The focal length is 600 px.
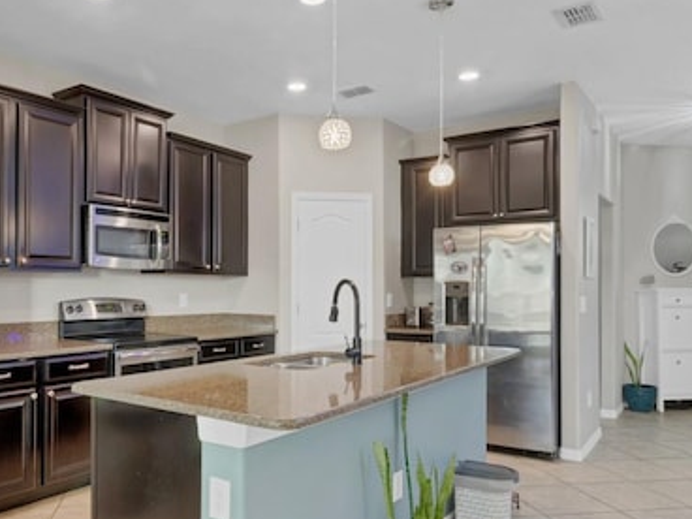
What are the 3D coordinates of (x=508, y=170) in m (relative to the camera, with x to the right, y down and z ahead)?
(1.28, -0.71, 5.07)

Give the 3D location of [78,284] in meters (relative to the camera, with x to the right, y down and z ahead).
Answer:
(-1.95, 0.18, 4.11)

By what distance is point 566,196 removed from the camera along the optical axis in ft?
15.6

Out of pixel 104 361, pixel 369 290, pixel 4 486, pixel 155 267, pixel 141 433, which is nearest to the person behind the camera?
pixel 141 433

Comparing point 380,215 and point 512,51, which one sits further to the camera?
point 380,215

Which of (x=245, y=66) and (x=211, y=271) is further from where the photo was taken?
(x=211, y=271)

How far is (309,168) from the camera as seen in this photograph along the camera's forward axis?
5359 mm

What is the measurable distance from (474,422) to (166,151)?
9.49 feet

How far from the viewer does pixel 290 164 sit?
530cm

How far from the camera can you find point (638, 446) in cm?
513

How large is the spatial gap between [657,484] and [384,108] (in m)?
3.41

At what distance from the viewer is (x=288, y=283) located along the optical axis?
5229 millimetres

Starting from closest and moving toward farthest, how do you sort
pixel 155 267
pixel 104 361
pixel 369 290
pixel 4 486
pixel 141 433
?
1. pixel 141 433
2. pixel 4 486
3. pixel 104 361
4. pixel 155 267
5. pixel 369 290

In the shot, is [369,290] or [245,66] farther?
[369,290]

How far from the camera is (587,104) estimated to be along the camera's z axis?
5.12m

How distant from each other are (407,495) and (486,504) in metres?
0.54

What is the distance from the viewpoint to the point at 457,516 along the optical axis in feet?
10.3

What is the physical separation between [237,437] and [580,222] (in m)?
3.76

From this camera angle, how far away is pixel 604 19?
12.0 feet

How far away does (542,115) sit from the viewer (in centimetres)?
536

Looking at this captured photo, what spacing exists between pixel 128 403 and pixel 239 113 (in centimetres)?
378

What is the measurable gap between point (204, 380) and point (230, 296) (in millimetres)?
3432

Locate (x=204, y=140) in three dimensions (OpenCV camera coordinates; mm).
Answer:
(-1304, -1083, 5341)
